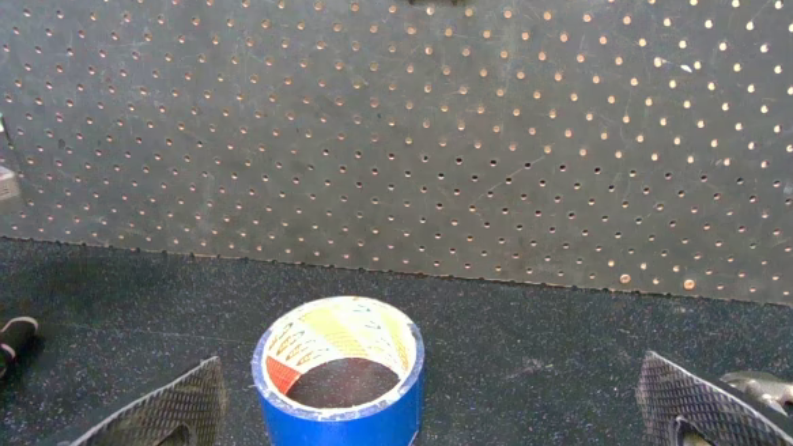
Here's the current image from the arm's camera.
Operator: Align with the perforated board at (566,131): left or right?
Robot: right
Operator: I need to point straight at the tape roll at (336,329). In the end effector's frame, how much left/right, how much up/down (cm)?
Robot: left 6.3; down 11.5
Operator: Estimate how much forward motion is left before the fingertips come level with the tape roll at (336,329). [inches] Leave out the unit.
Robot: 5.4
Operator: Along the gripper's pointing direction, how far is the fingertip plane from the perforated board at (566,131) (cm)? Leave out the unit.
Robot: 23.7
